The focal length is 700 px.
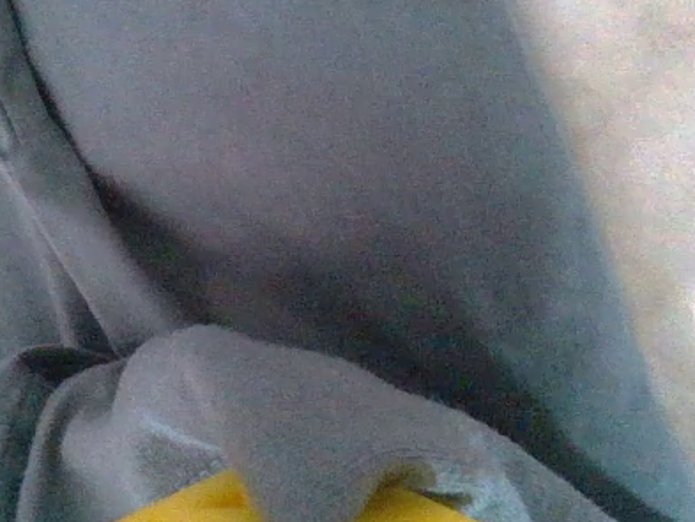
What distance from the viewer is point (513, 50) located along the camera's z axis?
12.5cm

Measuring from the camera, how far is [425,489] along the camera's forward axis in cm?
7.9

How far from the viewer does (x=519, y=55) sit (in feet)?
0.41

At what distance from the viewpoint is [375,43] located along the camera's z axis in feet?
0.43

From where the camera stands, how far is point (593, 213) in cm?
13.7

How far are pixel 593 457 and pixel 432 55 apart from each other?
0.09 meters

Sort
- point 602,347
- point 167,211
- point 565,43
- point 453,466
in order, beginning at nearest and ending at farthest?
point 453,466, point 565,43, point 602,347, point 167,211

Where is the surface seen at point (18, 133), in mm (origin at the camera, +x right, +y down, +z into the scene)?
(-79, -30, 158)

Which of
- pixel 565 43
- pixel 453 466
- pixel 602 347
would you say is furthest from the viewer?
pixel 602 347

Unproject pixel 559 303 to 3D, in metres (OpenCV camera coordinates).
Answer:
(0.042, 0.008, 0.143)

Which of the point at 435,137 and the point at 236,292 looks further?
the point at 236,292

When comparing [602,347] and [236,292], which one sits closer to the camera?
[602,347]

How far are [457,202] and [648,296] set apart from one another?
4.1 centimetres

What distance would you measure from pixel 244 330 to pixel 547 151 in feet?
0.29

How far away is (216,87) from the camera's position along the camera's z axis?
14.7 cm

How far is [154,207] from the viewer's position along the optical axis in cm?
16.8

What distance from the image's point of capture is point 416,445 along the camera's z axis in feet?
0.26

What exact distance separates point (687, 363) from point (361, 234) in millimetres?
70

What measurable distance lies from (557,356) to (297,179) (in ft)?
0.22

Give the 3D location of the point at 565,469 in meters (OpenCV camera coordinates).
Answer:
(0.048, 0.047, 0.162)

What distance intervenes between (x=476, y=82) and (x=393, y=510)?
8.1 cm

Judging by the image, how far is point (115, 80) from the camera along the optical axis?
0.15 meters

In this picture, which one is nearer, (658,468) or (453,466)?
(453,466)
